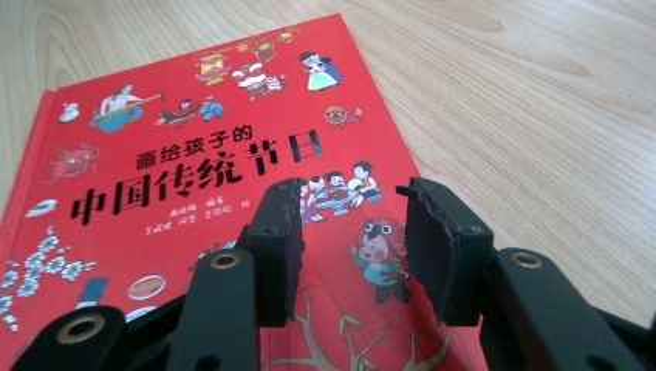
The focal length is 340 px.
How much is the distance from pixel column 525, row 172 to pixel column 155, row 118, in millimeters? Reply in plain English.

Measured point to point, pixel column 525, row 172 and pixel column 155, row 118 are 171 millimeters apart.

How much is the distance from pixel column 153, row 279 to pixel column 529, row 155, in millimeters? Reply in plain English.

Measured point to point, pixel column 153, row 279 and pixel column 529, row 155 are 157 millimeters apart.

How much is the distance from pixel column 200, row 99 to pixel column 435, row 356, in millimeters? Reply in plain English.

Measured point to point, pixel column 200, row 99 and pixel column 435, row 356 are 151 millimeters apart.

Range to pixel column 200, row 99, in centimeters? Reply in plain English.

Pixel column 200, row 99 sits 16.9 centimeters from the camera.

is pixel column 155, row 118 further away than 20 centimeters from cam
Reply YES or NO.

NO

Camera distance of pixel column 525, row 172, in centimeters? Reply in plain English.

The estimated depth of pixel column 525, row 172 from the camera is 13.8 centimeters.

